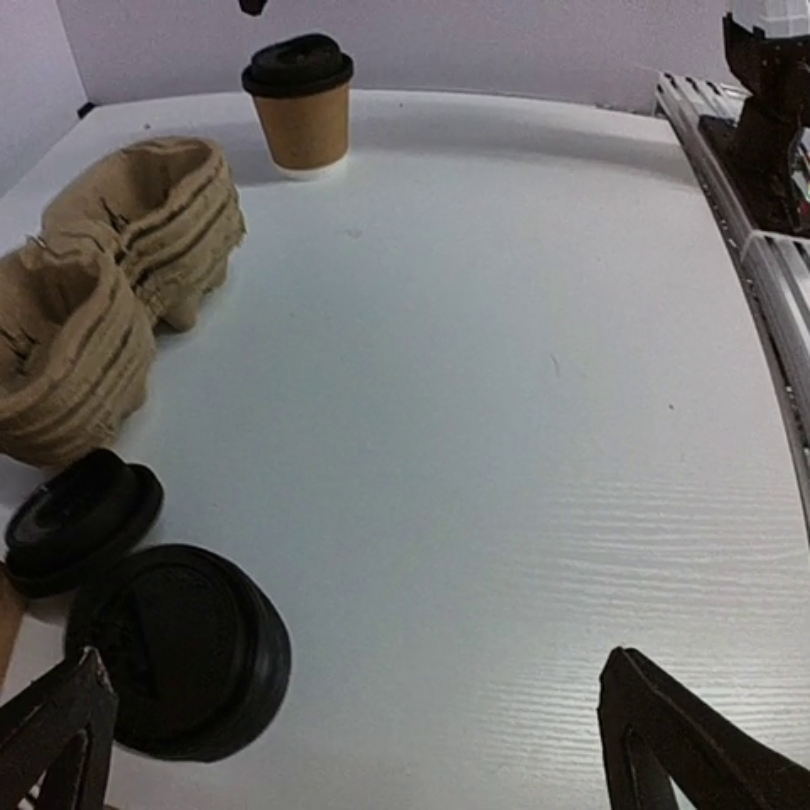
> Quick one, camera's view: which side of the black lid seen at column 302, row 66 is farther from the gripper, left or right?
Left
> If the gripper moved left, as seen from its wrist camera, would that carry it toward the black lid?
Yes
